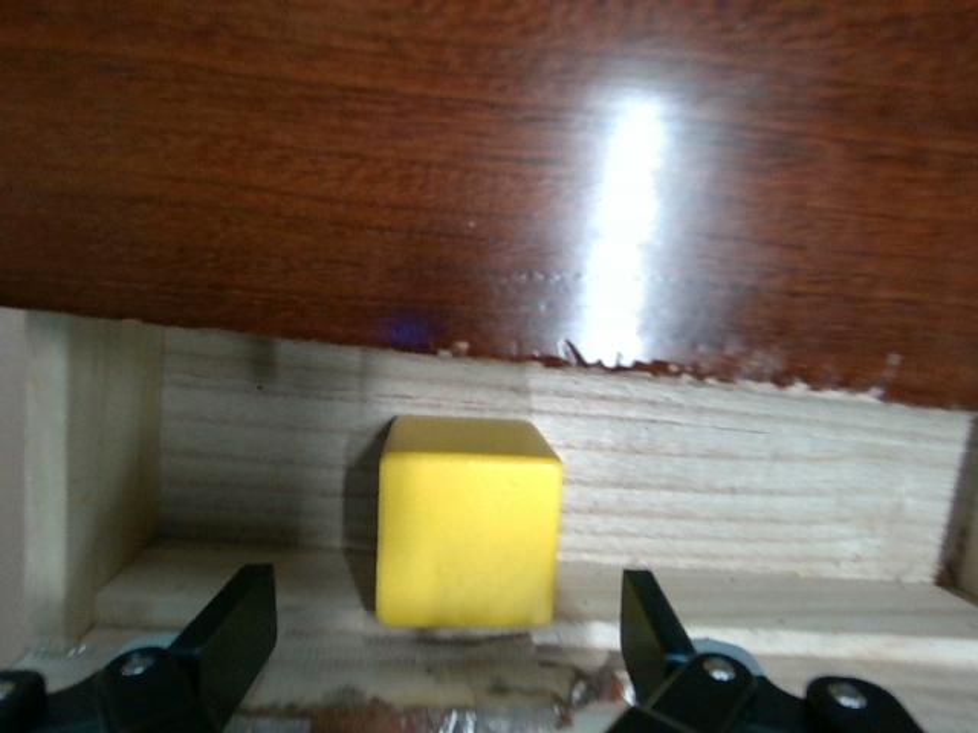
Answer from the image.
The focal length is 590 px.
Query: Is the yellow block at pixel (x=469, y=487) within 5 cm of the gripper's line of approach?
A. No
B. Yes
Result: B
